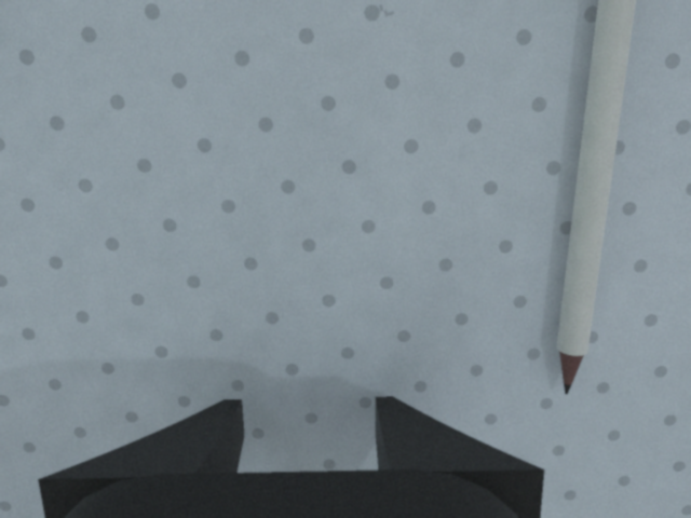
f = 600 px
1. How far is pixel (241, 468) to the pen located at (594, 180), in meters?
roughly 0.124 m
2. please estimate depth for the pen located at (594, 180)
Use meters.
Estimated at 0.142 m.
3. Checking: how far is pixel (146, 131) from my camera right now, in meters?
The camera is 0.146 m from pixel (146, 131).
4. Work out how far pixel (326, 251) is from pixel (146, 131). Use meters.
My estimate is 0.053 m.
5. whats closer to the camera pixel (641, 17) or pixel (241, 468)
Closer: pixel (641, 17)
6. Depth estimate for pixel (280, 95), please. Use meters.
The depth is 0.144 m.
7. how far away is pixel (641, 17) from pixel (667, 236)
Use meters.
0.054 m or so.
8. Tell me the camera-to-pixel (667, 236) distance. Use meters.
Looks like 0.154 m.
